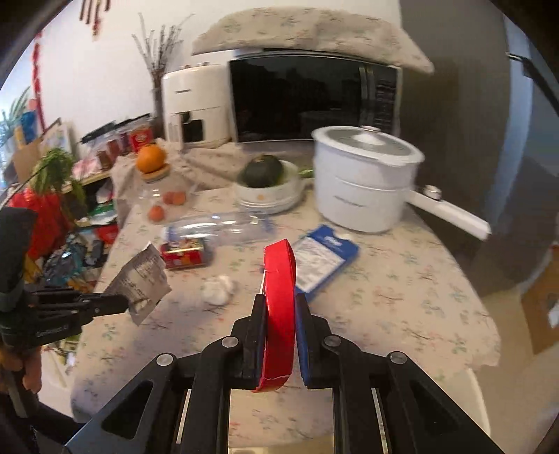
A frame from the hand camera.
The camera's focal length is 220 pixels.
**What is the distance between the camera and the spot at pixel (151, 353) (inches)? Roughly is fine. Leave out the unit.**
10

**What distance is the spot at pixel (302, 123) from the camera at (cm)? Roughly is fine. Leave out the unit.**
50

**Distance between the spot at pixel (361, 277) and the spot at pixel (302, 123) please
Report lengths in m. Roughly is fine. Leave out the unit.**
0.41

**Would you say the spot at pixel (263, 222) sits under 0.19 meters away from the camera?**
No

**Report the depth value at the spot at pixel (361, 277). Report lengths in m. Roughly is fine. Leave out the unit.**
0.35

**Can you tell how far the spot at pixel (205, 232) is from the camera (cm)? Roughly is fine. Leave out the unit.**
41

